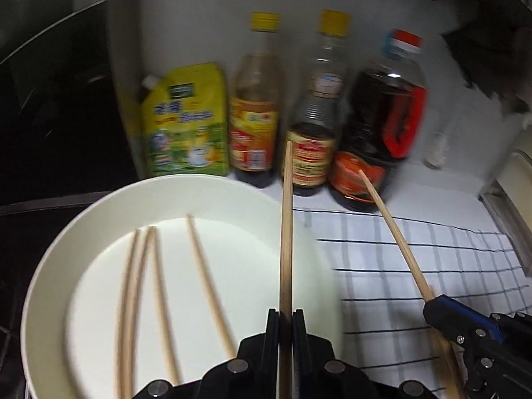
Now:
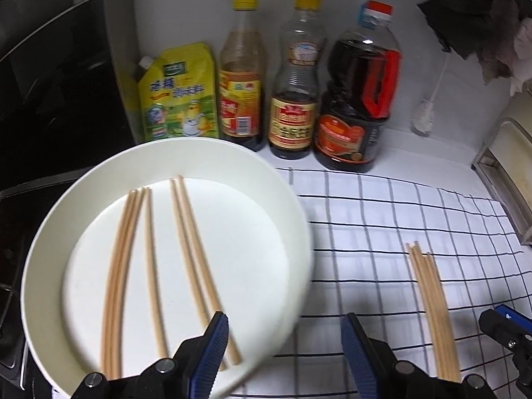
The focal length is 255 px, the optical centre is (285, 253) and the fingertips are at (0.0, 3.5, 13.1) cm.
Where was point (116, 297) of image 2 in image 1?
[126, 345]
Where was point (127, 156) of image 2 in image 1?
[132, 191]
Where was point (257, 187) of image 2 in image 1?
[277, 234]
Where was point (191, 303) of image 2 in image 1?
[209, 357]
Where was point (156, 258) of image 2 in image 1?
[167, 304]
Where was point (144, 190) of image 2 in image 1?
[151, 228]
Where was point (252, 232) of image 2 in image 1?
[271, 283]
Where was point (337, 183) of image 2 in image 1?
[355, 226]
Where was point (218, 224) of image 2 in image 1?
[233, 270]
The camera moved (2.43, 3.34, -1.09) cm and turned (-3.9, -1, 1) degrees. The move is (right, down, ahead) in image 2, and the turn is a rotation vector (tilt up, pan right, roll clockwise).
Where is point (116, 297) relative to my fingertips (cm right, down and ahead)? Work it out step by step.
Match in image 1: (126, 345)
Lens distortion: too large to triangulate
Depth by eye ≈ 20.6 cm
Right of the camera ≈ -16.4 cm
Down from the camera ≈ 4.3 cm
From the fingertips = (right, down, depth) - fingertips = (-16.4, 4.3, 20.6) - (0.0, 3.5, 13.1) = (-16.4, 0.8, 7.5) cm
Between the fingers? no
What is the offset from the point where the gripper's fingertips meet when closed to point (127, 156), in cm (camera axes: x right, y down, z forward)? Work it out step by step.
Match in image 1: (132, 191)
Lens distortion: too large to triangulate
Depth by eye ≈ 24.6 cm
Right of the camera ≈ -18.9 cm
Down from the camera ≈ -11.5 cm
From the fingertips = (right, down, depth) - fingertips = (-18.9, -11.5, 24.6) - (0.0, 3.5, 13.1) = (-18.9, -15.0, 11.5) cm
Between the fingers? no
